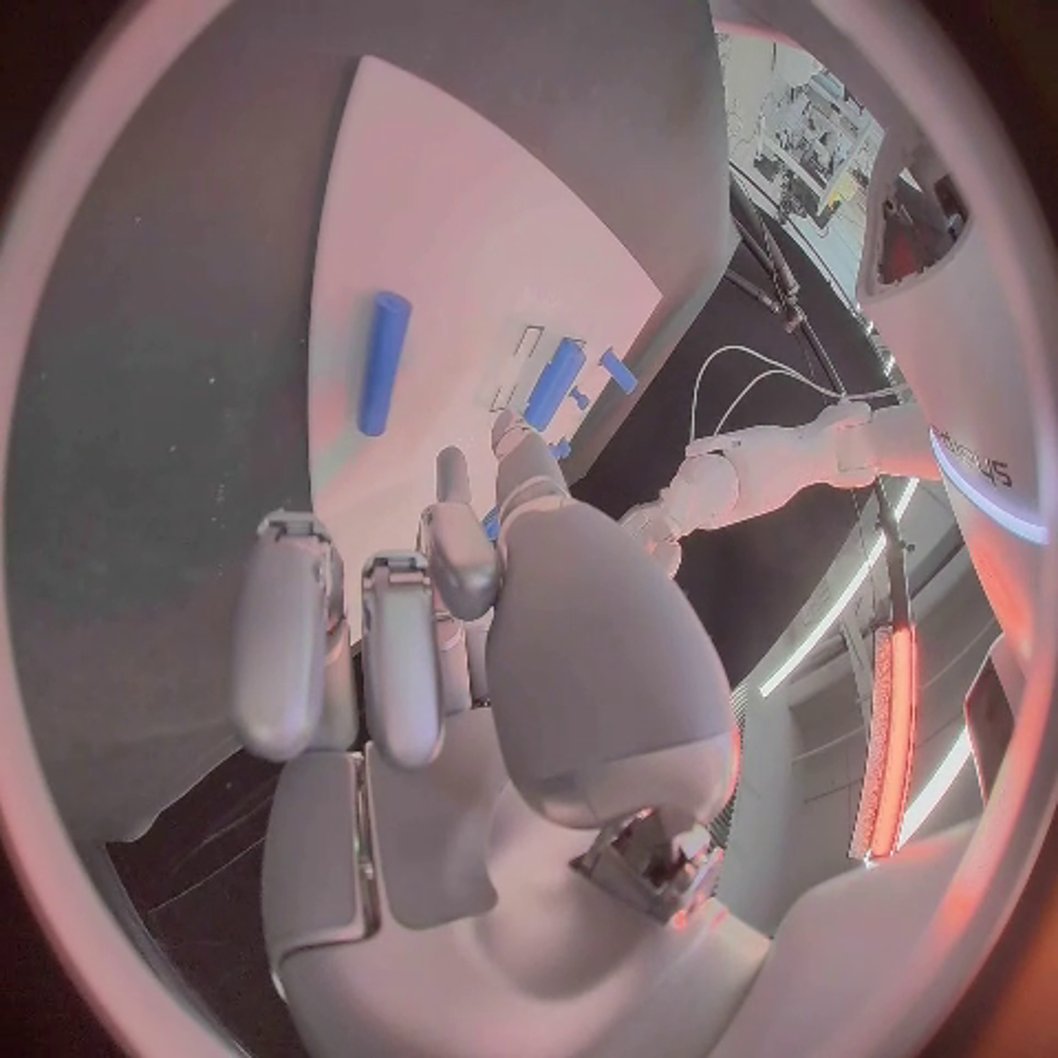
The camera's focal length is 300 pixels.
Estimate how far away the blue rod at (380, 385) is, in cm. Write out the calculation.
Real span ≈ 5.0 cm
Edge pixels: (373, 436), (393, 294)
Span in pixels = √((393 - 373)² + (436 - 294)²) = 143 px
Distance = focal length · real span / span in pixels = 300 · 5.0 / 143 = 10.5 cm
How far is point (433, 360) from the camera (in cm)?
14.0
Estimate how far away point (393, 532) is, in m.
0.23
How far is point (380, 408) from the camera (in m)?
0.12
